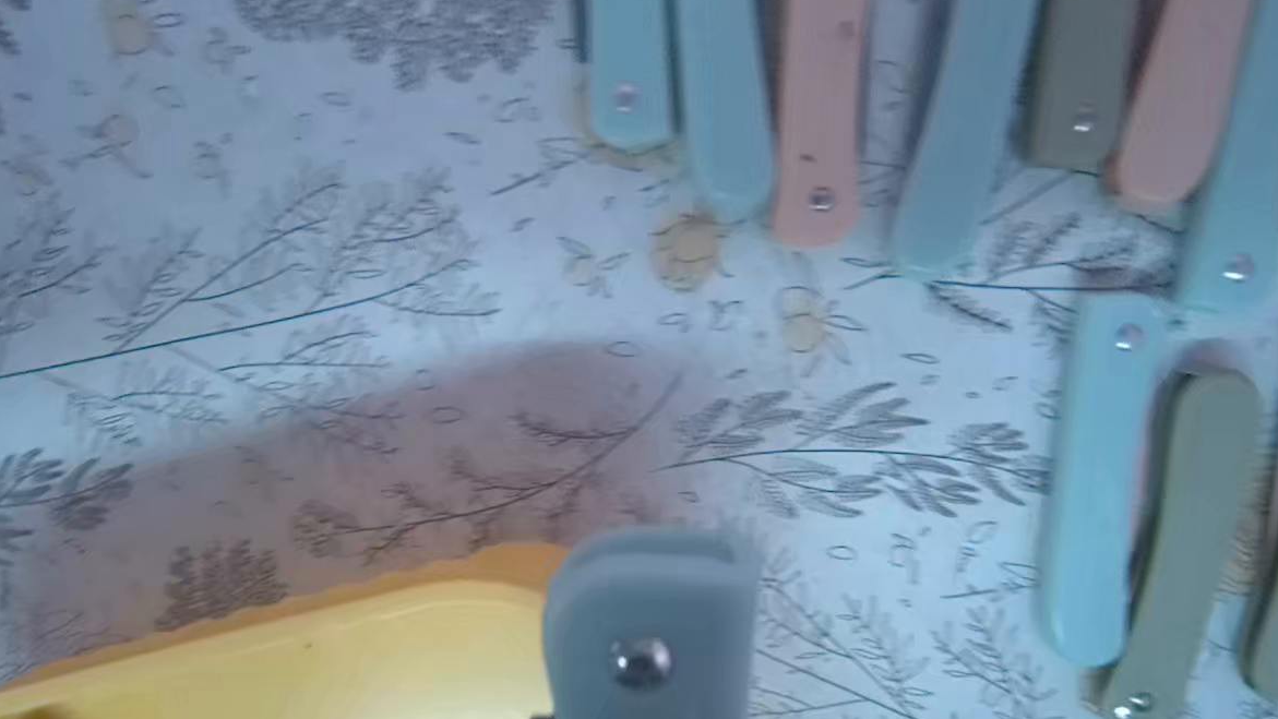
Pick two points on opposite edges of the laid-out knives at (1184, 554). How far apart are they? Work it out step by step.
Actual size ≈ 2.2 cm
Edge pixels: (1146, 544), (1225, 565)
Apparent size = √((1225 − 1146)² + (565 − 544)²) = 82 px
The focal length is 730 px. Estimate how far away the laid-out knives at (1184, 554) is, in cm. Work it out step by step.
Depth = focal length × actual size ÷ apparent size = 730 × 2.2 ÷ 82 = 19.6 cm
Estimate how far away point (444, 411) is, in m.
0.213
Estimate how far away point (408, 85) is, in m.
0.199
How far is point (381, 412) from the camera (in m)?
0.215
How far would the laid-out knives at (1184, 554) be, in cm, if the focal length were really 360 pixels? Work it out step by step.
Depth = focal length × actual size ÷ apparent size = 360 × 2.2 ÷ 82 = 9.7 cm
